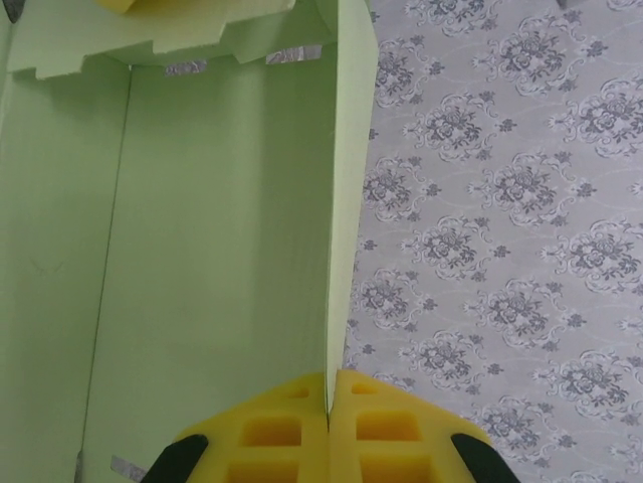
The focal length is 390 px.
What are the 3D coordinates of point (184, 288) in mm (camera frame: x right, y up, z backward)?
(-46, -15, -130)

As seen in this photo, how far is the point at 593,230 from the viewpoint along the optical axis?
339 millimetres

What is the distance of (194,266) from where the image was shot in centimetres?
12.9

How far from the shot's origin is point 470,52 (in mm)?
362

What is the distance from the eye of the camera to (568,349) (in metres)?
0.356

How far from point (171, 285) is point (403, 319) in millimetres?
321

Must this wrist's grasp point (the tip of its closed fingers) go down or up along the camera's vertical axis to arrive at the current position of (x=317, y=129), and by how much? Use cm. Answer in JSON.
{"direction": "up", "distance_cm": 6.9}

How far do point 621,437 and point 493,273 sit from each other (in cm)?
17.9

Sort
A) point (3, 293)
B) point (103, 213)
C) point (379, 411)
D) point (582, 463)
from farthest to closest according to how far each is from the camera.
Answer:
1. point (582, 463)
2. point (103, 213)
3. point (3, 293)
4. point (379, 411)

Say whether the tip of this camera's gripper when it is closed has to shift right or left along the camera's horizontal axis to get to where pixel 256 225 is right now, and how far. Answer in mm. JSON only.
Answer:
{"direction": "left", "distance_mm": 22}

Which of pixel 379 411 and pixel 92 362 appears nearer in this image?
pixel 379 411

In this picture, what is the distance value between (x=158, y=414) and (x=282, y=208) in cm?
8.2

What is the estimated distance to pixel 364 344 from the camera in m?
0.435

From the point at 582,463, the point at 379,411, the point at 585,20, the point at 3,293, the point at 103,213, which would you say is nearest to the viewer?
the point at 379,411

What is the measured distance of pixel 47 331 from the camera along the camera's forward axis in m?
0.126

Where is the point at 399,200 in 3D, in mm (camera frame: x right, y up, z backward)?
(78, 42, -403)

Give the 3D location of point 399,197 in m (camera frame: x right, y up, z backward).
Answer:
(0.078, 0.045, -0.403)

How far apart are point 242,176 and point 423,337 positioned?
0.335 m

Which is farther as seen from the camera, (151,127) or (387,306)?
(387,306)

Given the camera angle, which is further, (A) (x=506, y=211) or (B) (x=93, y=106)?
(A) (x=506, y=211)

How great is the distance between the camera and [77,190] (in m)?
0.129

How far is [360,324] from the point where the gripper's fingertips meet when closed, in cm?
34.7

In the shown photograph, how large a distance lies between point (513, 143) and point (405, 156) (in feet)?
0.327

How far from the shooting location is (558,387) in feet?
1.190

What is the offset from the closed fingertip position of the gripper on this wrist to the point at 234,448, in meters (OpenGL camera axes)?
(-0.015, 0.003, 0.032)

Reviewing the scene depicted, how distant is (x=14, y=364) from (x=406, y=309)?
1.138 ft

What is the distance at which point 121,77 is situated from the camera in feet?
0.432
